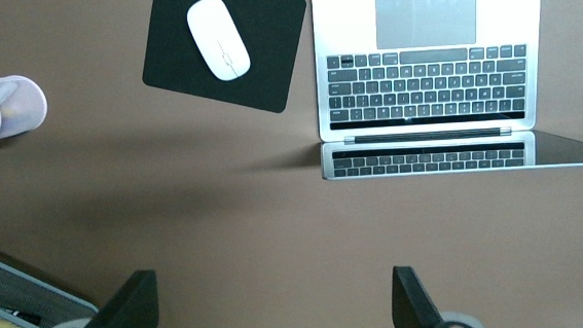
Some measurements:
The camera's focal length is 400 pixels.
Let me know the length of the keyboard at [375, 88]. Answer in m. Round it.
0.27 meters
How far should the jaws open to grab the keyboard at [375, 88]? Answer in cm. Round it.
10 centimeters
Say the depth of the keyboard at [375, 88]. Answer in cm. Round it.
55 centimeters
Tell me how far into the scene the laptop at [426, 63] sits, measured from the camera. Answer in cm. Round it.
54 centimeters
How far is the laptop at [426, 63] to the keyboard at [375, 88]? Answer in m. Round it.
0.08 meters
